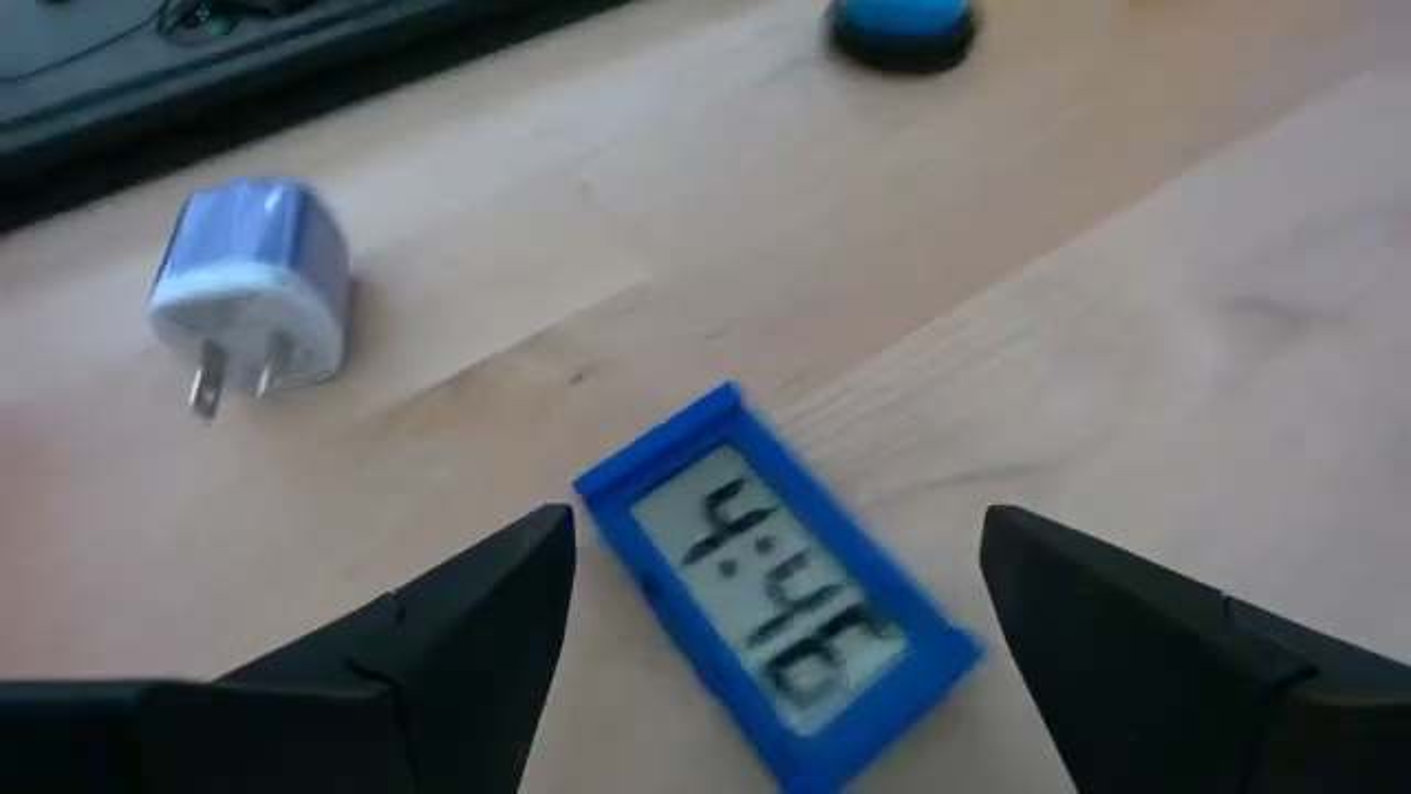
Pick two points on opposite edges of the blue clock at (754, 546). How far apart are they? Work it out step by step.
Actual size ≈ 6.0 cm
Edges: (665, 424), (894, 737)
Size in the image = sqrt((894 - 665)^2 + (737 - 424)^2) = 388 px
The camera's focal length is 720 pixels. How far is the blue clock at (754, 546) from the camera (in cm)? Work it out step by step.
Distance = focal length * actual size / size in the image = 720 * 6.0 / 388 = 11.1 cm
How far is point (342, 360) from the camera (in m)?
0.158
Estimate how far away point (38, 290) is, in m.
0.174
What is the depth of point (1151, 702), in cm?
7.2
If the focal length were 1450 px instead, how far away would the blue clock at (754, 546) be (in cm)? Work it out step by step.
Distance = focal length * actual size / size in the image = 1450 * 6.0 / 388 = 22.4 cm
